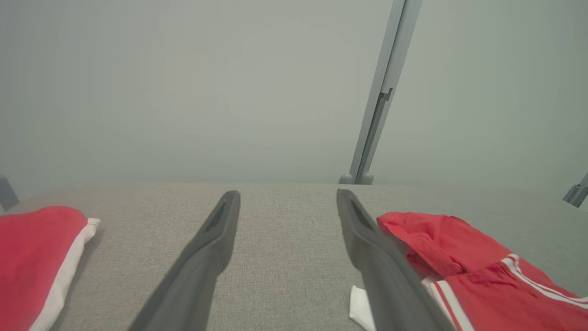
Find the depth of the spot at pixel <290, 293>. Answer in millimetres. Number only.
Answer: 229
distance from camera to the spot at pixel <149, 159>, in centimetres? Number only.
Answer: 63.3
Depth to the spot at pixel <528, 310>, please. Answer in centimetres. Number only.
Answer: 19.3
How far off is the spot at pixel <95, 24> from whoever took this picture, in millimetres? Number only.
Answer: 484
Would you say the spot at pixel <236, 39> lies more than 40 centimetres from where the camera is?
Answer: Yes.
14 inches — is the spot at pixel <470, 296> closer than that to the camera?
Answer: Yes.
